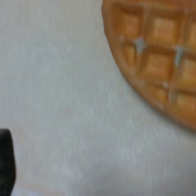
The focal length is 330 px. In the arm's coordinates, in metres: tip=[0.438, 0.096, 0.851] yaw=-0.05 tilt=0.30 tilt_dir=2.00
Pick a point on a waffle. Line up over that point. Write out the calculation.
Waffle: at (172, 67)
Going straight down, the gripper lands at: (150, 97)
Offset right in the picture ≈ 0.012 m
Offset up in the picture ≈ 0.019 m
Picture right, in the arm's axes = (cos(yaw), sin(yaw)) = (cos(-0.05), sin(-0.05)) = (0.999, -0.050)
Picture up, in the arm's axes = (-sin(yaw), cos(yaw)) = (0.050, 0.999)
Move = offset right · picture right + offset up · picture up = 0.012 · (0.999, -0.050) + 0.019 · (0.050, 0.999) = (0.013, 0.018) m
Goal = tip + move = (0.438, 0.096) + (0.013, 0.018) = (0.451, 0.114) m
Length of the move = √(0.013² + 0.018²) = 0.022 m
Already lined up (within 0.02 m)? 0.022 ≥ 0.02, so no
